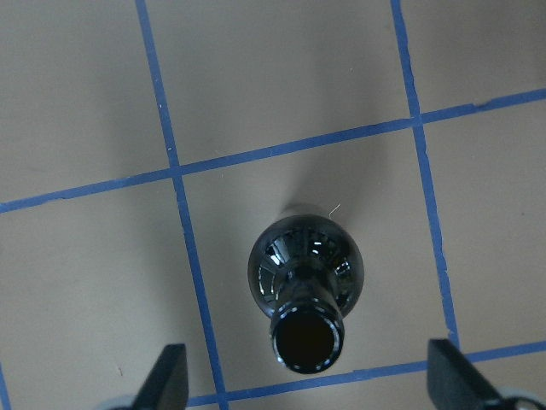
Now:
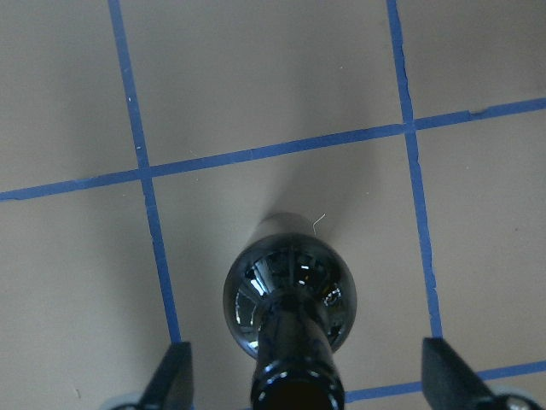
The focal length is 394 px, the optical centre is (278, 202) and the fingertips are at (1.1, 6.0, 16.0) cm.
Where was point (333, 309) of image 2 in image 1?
[342, 280]
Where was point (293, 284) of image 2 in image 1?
[306, 254]
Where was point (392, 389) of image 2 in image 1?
[406, 367]
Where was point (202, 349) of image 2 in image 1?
[231, 327]
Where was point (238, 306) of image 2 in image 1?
[261, 279]
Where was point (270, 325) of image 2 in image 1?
[287, 290]
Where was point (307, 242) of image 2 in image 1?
[320, 222]
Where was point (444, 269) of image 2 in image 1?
[454, 253]
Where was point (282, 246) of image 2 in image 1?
[297, 225]
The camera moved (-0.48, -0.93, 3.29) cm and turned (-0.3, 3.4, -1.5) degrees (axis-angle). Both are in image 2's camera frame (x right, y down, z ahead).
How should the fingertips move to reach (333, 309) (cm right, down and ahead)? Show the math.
In image 1: (342, 280)
Lens distortion: small
Without the rotation = (342, 280) rotated by (0.3, -3.4, 1.5) degrees = (316, 279)
Parallax in y = 279 - 309 = -30 px
Pixels from centre = 279 - 202 = 77 px
Depth = (focal length * move down - pixels from centre * move ahead) / parallax = (394 * (-0.93) - 77 * 3.29) / (-30) = (-366.42 - 253.33) / (-30) = -619.75 / (-30) = 20.7 cm
Right of the camera = (x - centre x) * depth / focal length = (333 - 278) * 20.7 / 394 = 2.9 cm
Down from the camera = (y - centre y) * depth / focal length = (309 - 202) * 20.7 / 394 = 5.6 cm
From the fingertips = (right, down, depth) - fingertips = (2.9, 5.6, 20.7) - (1.1, 6.0, 16.0) = (1.8, -0.4, 4.7) cm
Between the fingers? no
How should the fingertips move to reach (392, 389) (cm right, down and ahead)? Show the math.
In image 1: (406, 367)
Lens distortion: small
Without the rotation = (406, 367) rotated by (0.3, -3.4, 1.5) degrees = (376, 365)
Parallax in y = 365 - 389 = -24 px
Pixels from centre = 365 - 202 = 163 px
Depth = (focal length * move down - pixels from centre * move ahead) / parallax = (394 * (-0.93) - 163 * 3.29) / (-24) = (-366.42 - 536.27) / (-24) = -902.69 / (-24) = 37.6 cm
Right of the camera = (x - centre x) * depth / focal length = (392 - 278) * 37.6 / 394 = 10.9 cm
Down from the camera = (y - centre y) * depth / focal length = (389 - 202) * 37.6 / 394 = 17.8 cm
From the fingertips = (right, down, depth) - fingertips = (10.9, 17.8, 37.6) - (1.1, 6.0, 16.0) = (9.8, 11.8, 21.6) cm
Between the fingers? no
